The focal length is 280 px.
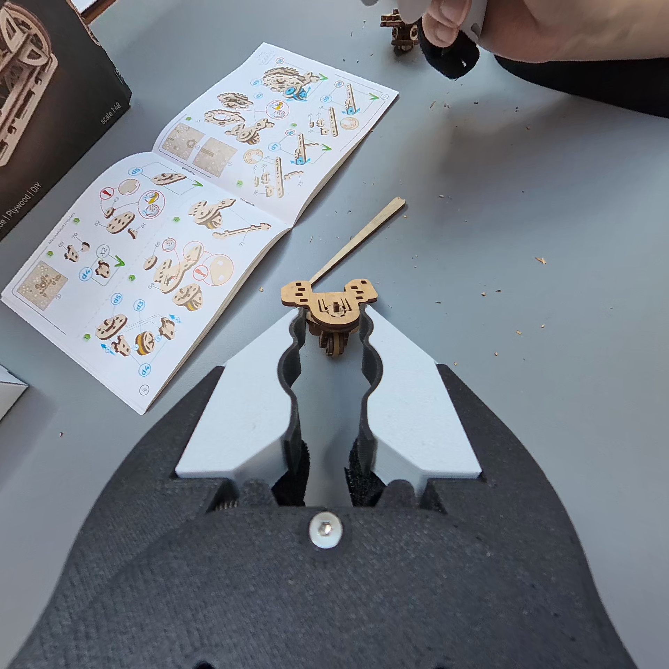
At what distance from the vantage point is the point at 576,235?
18.6 cm

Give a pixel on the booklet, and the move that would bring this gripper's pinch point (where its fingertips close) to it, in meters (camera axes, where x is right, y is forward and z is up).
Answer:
[202,202], offset (-0.092, 0.045, 0.078)

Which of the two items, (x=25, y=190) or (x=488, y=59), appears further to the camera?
(x=488, y=59)

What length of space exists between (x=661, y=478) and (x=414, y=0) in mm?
261

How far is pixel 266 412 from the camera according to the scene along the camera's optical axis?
0.255ft

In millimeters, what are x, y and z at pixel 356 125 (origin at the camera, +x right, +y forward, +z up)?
(17, 222, 165)

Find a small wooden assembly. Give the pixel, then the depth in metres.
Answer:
(327, 298), 0.158 metres

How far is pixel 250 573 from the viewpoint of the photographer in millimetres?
45

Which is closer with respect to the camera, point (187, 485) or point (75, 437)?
point (187, 485)

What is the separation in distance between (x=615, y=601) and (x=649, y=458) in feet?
0.23

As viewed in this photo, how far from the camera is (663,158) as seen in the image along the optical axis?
20.0 cm

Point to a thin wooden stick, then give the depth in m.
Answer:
(358,240), 0.190 m

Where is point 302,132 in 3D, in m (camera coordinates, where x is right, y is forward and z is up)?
(-0.025, 0.220, 0.159)

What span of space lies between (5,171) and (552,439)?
1.269 feet

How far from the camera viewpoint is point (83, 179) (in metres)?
0.22

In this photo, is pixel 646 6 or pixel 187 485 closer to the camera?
pixel 187 485

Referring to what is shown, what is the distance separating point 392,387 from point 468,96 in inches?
10.59

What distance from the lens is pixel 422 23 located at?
17.4 centimetres

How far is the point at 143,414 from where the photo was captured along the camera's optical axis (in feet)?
0.54

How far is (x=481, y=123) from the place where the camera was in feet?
0.72

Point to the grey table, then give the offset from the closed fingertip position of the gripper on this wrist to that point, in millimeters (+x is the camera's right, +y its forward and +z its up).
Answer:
(507,362), offset (101, 11, -31)
